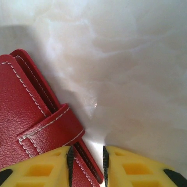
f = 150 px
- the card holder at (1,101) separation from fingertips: 6cm
